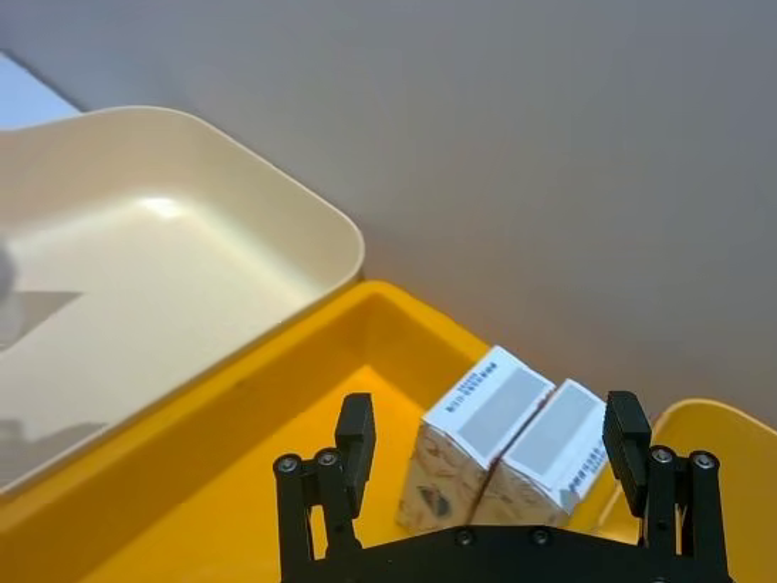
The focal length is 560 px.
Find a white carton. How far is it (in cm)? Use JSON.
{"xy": [477, 418], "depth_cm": 24.2}
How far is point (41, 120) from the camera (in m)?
0.49
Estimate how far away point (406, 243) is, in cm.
35.2
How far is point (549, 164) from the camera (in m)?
0.27
